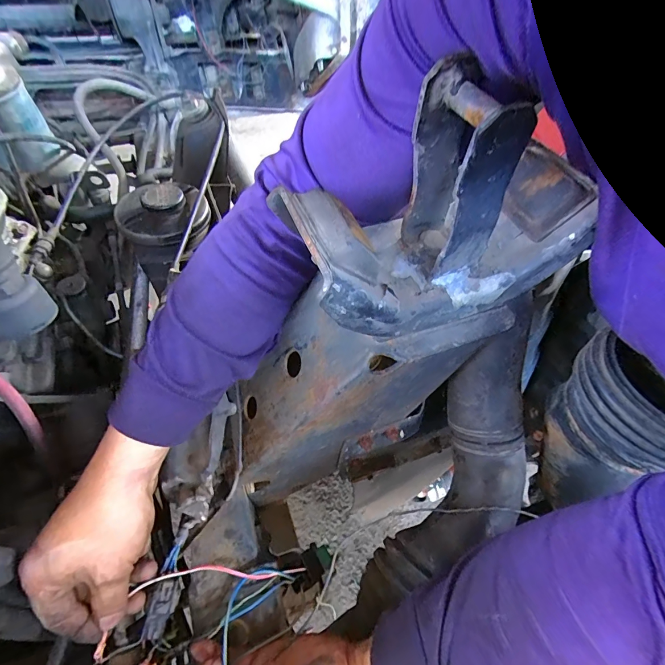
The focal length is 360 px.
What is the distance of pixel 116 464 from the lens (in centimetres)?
26.8

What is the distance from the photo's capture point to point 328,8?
0.829m

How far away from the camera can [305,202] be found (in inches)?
8.53

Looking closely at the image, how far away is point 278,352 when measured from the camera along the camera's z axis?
1.133 ft

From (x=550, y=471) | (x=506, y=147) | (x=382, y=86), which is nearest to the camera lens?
(x=506, y=147)

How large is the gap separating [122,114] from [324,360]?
1.014 meters

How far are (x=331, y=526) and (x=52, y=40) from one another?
52.66 inches

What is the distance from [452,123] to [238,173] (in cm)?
47.6

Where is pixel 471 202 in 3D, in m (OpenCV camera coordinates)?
(0.079, -0.075, 0.205)

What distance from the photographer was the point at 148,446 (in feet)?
0.910

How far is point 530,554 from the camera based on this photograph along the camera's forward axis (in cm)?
27.2

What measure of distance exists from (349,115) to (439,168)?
7.0 cm

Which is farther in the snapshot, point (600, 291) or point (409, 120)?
point (600, 291)

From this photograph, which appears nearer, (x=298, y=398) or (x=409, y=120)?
(x=409, y=120)

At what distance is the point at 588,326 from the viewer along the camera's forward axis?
49.6cm

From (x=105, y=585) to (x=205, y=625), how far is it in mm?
114

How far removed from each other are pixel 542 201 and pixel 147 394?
318 millimetres

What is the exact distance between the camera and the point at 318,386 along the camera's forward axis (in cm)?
30.3

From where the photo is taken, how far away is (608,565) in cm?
24.0

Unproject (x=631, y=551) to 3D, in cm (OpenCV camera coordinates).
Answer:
(19.7, 14.5, 23.6)

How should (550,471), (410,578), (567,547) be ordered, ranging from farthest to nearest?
(550,471) → (410,578) → (567,547)

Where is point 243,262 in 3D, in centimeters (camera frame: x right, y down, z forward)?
(-7.1, -5.6, 28.4)

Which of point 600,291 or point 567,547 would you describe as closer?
point 567,547
